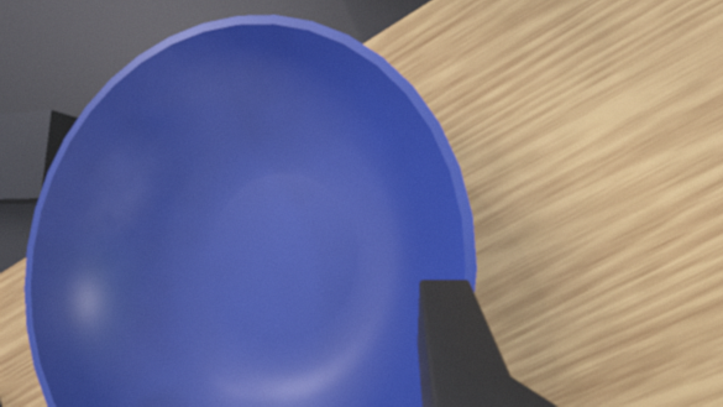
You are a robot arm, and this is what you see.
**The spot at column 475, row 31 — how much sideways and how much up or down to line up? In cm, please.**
6.4 centimetres to the right and 3.6 centimetres up, then it's aligned.

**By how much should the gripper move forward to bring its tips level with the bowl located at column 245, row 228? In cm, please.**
Something like 9.9 centimetres.

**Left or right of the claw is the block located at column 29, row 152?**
Should be left.

